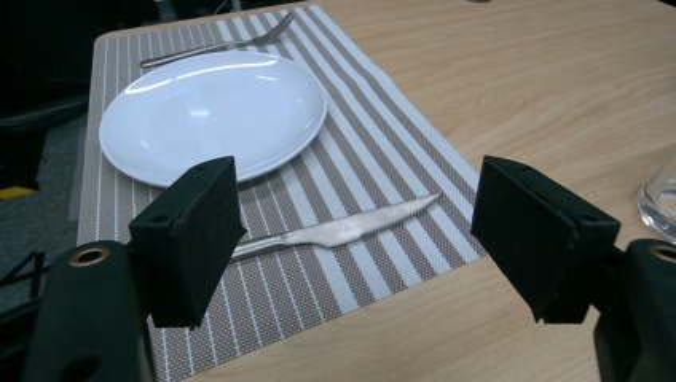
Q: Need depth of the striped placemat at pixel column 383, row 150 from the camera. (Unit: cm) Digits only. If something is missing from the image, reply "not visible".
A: 30.6
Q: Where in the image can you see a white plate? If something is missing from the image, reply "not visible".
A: column 216, row 115
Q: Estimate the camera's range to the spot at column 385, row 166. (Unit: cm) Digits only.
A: 29.3
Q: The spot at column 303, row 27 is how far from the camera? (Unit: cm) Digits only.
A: 46.6
